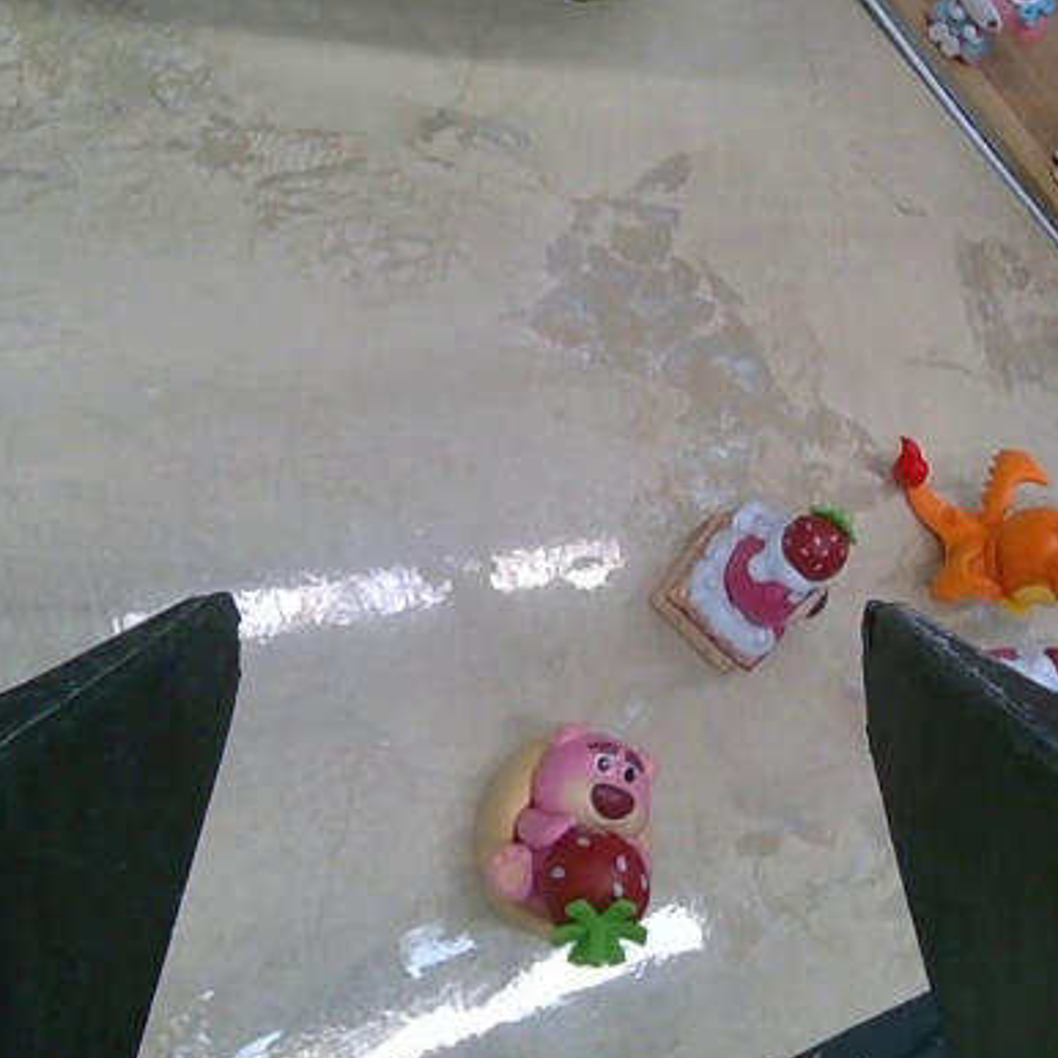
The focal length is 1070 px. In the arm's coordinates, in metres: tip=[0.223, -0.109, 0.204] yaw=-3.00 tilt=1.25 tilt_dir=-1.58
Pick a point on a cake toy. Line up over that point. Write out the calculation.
Cake toy: pixel (755, 574)
Going straight down, the gripper lands at: (294, 750)
Error right in the image ≈ 0.132 m
Error up in the image ≈ 0.057 m
Image right, in the arm's axes = (cos(yaw), sin(yaw)) = (cos(-3.00), sin(-3.00)) = (-0.990, -0.141)
Image up, in the arm's axes = (-sin(yaw), cos(yaw)) = (0.141, -0.990)
Move = error right · image right + error up · image up = 0.132 · (-0.990, -0.141) + 0.057 · (0.141, -0.990) = (-0.123, -0.075) m
New position = tip + move = (0.223, -0.109) + (-0.123, -0.075) = (0.100, -0.184) m
Length of the move = √((-0.123)² + (-0.075)²) = 0.144 m
Lined up before moving (within 0.02 m)? 0.144 ≥ 0.02, so no
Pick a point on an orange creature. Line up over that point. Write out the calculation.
Orange creature: pixel (1015, 557)
Going straight down, the gripper lands at: (294, 750)
Error right in the image ≈ 0.257 m
Error up in the image ≈ 0.079 m
Image right, in the arm's axes = (cos(yaw), sin(yaw)) = (cos(-3.00), sin(-3.00)) = (-0.990, -0.141)
Image up, in the arm's axes = (-sin(yaw), cos(yaw)) = (0.141, -0.990)
Move = error right · image right + error up · image up = 0.257 · (-0.990, -0.141) + 0.079 · (0.141, -0.990) = (-0.243, -0.114) m
New position = tip + move = (0.223, -0.109) + (-0.243, -0.114) = (-0.020, -0.223) m
Length of the move = √((-0.243)² + (-0.114)²) = 0.268 m
Lined up before moving (within 0.02 m)? 0.268 ≥ 0.02, so no
